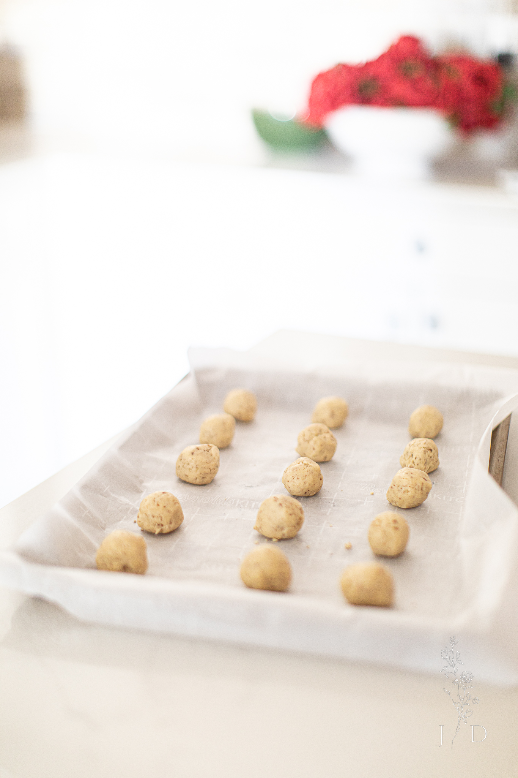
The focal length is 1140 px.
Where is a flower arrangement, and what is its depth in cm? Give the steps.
Pixel: (414, 86)
Edges: (312, 83), (506, 88)
Apparent size = √((506 - 312)² + (88 - 83)²) = 194 px
Real size ≈ 40.7 cm
Depth = focal length × real size / apparent size = 1140 × 40.7 / 194 = 239.2 cm
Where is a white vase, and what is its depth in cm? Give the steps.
Pixel: (390, 139)
Edges: (326, 130), (450, 146)
Apparent size = √((450 - 326)² + (146 - 130)²) = 125 px
Real size ≈ 26.2 cm
Depth = focal length × real size / apparent size = 1140 × 26.2 / 125 = 238.9 cm
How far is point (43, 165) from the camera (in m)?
2.521
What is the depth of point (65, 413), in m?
2.343
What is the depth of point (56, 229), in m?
2.590
